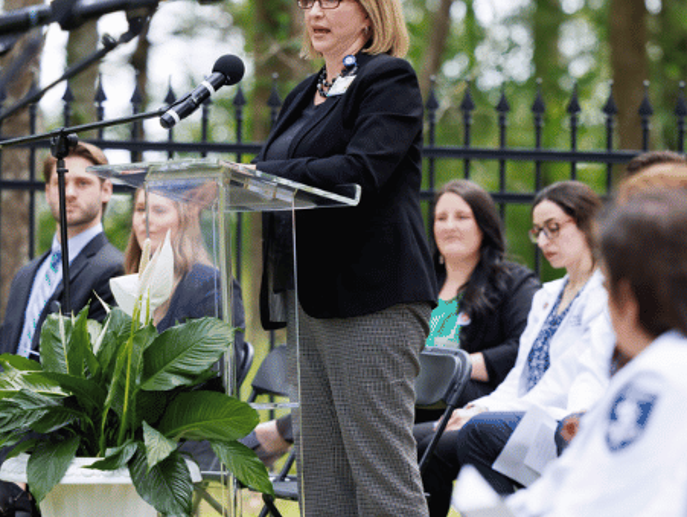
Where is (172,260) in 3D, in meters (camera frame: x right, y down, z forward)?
(-0.49, 0.00, 8.10)

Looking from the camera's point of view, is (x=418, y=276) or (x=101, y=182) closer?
(x=418, y=276)

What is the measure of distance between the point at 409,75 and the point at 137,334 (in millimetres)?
1081

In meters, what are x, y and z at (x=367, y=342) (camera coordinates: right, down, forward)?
(0.07, 0.24, 7.87)

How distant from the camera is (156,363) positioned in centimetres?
780

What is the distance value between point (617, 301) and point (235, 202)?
12.0 ft

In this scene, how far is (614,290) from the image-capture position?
14.4 feet

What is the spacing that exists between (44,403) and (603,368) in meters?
2.10

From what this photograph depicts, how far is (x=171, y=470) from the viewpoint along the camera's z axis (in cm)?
774

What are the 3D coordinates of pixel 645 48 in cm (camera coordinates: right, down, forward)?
(291, -203, 2677)

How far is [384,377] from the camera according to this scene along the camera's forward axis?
7.88m

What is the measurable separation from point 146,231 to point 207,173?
24.1 inches

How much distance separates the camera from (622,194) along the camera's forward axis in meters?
4.74

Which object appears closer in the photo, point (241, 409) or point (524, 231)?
point (241, 409)

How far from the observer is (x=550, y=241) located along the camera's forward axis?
1083 centimetres

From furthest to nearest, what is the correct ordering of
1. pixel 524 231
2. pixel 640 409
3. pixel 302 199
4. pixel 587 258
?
pixel 524 231 > pixel 587 258 > pixel 302 199 > pixel 640 409

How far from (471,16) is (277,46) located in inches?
677

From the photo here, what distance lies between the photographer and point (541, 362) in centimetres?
1040

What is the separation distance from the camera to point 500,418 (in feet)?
33.2

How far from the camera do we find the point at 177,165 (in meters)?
7.48

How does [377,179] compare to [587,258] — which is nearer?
[377,179]

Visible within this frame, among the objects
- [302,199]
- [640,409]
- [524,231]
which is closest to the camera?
[640,409]

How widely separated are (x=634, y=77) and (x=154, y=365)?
62.8 feet
